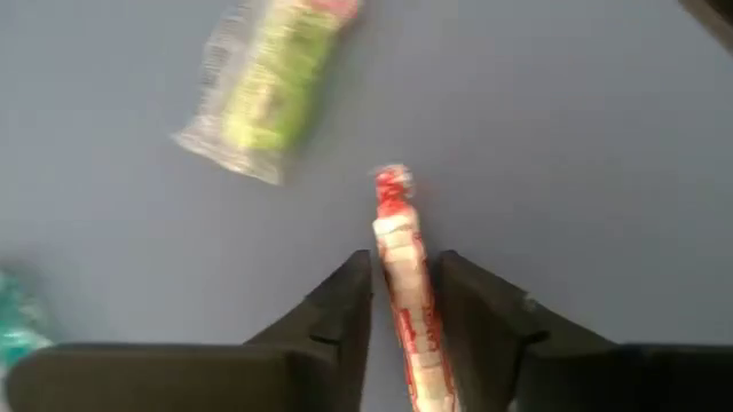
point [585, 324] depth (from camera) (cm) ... 10
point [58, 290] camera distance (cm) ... 13
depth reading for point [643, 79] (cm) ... 10
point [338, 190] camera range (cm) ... 11
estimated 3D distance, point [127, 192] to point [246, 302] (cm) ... 6
